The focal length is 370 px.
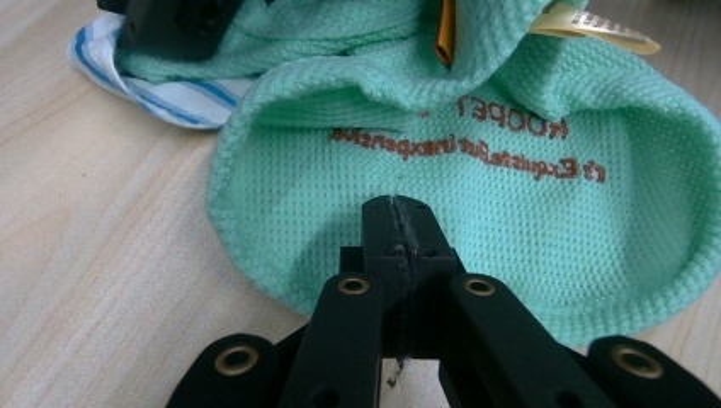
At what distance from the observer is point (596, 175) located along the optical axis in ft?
0.407

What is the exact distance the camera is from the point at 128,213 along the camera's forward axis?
107mm

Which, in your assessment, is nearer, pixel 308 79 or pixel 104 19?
pixel 308 79

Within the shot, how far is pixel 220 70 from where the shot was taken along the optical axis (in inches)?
4.64

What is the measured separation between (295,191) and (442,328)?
0.050 metres

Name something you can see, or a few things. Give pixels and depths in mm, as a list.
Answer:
- yellowish tag (597, 26): 87 mm
- cloth (476, 223): 109 mm

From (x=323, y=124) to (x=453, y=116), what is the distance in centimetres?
4.9

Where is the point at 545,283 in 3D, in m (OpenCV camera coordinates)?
(0.058, 0.025, 0.114)

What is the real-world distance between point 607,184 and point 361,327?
0.365ft

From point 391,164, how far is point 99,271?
8.6cm

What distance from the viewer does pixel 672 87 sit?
100 mm

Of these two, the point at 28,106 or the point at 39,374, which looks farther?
the point at 28,106

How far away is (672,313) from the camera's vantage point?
0.368 feet

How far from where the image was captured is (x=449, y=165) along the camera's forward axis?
0.351ft

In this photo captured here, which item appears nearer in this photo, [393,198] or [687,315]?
[393,198]

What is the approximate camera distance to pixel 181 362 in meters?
0.096

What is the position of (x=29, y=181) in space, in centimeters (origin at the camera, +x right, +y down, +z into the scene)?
(-9.5, -0.6, 10.6)

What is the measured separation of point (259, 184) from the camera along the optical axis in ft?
0.308
